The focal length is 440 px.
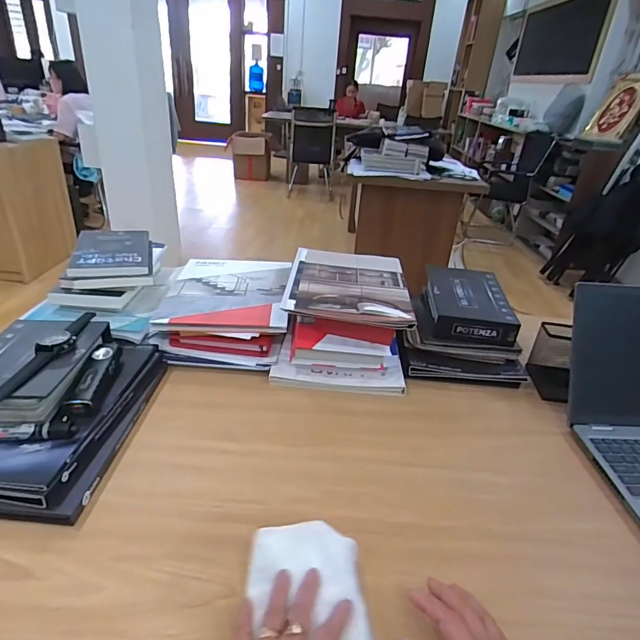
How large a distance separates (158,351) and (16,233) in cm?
215.0

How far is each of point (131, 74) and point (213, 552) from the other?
6.805 ft

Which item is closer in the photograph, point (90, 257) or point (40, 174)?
point (90, 257)

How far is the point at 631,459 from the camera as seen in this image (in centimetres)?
62.0

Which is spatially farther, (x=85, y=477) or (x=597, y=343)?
(x=597, y=343)

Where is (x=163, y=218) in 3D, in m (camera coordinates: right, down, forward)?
(-0.806, -0.526, 2.248)

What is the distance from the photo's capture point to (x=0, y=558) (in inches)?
17.84

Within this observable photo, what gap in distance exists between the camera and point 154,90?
2.00 meters

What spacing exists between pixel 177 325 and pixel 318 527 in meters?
0.41

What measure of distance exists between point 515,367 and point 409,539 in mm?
400

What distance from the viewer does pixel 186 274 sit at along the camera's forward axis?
896 millimetres

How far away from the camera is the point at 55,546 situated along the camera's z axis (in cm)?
46.4

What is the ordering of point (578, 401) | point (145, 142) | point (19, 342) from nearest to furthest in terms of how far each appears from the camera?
1. point (19, 342)
2. point (578, 401)
3. point (145, 142)

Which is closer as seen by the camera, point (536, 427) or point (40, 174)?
point (536, 427)

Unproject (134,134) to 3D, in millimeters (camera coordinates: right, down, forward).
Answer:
(-862, -862, 2020)

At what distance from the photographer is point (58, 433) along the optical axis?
20.72 inches

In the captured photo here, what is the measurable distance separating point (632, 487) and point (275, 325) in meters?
0.56

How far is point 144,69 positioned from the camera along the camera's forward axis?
1.91m

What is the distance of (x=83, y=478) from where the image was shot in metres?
0.52

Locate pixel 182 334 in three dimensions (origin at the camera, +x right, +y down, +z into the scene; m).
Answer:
(-0.235, 0.025, 0.747)

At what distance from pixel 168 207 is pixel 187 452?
78.23 inches

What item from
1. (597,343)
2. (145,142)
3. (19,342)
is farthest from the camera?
(145,142)

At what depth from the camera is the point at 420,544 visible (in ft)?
1.61
